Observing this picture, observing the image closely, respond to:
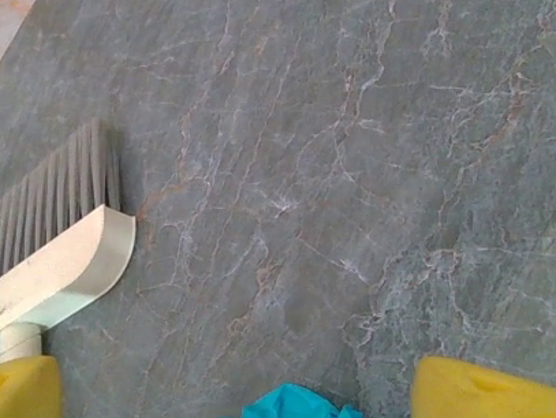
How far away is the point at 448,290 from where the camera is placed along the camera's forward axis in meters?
0.170

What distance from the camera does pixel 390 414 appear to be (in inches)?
6.64

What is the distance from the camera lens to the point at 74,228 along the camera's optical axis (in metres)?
0.254

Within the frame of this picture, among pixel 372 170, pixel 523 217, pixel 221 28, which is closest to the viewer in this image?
pixel 523 217

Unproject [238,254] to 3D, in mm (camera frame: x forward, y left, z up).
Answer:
(219, 16, -19)

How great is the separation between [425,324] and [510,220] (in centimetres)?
4.1

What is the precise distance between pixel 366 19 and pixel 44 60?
0.853 feet

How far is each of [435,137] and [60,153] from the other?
0.229m

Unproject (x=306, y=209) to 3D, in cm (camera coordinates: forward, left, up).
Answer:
(20.8, -1.1, 0.0)

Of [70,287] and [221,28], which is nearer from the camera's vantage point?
[70,287]

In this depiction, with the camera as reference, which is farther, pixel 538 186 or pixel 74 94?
pixel 74 94

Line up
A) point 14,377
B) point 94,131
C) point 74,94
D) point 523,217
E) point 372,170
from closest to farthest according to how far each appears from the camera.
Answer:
point 14,377 < point 523,217 < point 372,170 < point 94,131 < point 74,94

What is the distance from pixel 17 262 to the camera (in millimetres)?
305

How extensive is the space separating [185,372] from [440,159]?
0.420 feet

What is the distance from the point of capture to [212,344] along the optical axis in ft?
0.700

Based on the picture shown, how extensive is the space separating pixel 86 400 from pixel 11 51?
0.305 meters

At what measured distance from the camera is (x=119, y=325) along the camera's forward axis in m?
0.246

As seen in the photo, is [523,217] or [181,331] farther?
[181,331]

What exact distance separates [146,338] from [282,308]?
71 millimetres

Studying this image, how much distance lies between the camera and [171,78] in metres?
0.281

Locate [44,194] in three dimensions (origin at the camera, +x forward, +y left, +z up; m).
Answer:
(0.317, 0.143, 0.009)

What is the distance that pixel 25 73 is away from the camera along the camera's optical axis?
0.385 meters

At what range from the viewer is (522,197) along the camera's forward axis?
0.166 metres
